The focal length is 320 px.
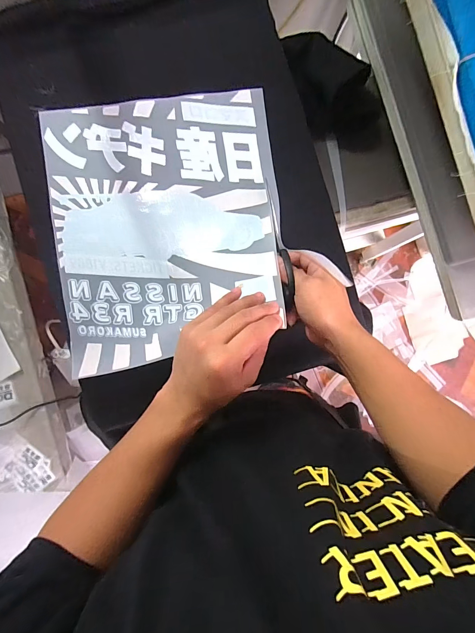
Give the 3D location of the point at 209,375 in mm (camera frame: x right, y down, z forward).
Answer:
(-26, 53, 290)

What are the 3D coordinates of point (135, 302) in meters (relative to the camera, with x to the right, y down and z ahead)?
(-0.138, -0.018, 0.433)

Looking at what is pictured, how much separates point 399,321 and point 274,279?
1.146 m

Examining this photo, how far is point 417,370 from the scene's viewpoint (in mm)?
1315

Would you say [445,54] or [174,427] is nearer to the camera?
[174,427]

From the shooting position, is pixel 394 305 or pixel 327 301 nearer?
pixel 327 301

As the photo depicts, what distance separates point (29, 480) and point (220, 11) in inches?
30.86

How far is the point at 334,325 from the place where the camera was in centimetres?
34.0

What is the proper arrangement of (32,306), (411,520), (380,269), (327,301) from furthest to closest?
(380,269) → (32,306) → (327,301) → (411,520)

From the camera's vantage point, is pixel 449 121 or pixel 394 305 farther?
pixel 394 305

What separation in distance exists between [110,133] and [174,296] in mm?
246

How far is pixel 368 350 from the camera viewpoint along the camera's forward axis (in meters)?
0.336

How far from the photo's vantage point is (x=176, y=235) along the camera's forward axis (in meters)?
0.443

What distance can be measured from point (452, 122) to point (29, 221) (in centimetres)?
71.9

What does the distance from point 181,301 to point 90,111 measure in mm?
298

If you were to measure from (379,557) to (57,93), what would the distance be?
0.620 m

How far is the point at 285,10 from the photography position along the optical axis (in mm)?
853

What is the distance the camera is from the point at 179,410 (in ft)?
1.040

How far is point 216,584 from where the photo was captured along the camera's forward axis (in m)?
0.188

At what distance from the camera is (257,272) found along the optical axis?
38.8 cm

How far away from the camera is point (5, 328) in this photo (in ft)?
1.799

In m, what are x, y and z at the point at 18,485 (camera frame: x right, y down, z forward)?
(-0.369, 0.284, 0.539)

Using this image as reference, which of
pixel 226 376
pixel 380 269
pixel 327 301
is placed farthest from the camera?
pixel 380 269
